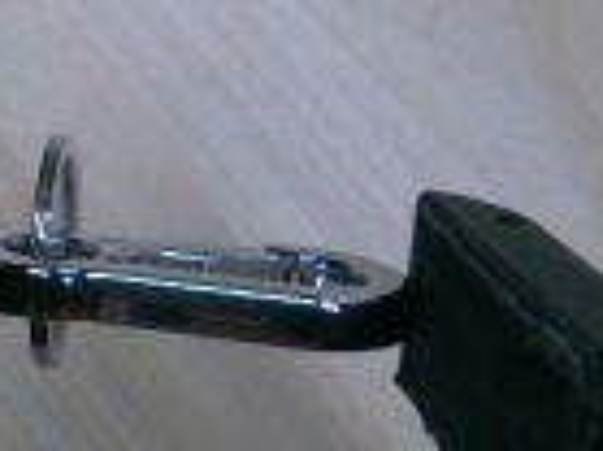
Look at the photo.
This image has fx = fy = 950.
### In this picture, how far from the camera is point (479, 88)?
roughly 0.171 meters

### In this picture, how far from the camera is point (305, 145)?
roughly 0.166 meters

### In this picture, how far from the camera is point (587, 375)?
roughly 0.075 meters

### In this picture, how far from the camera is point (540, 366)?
roughly 0.080 meters

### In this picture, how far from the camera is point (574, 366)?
roughly 0.076 meters

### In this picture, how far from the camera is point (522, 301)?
roughly 0.084 meters

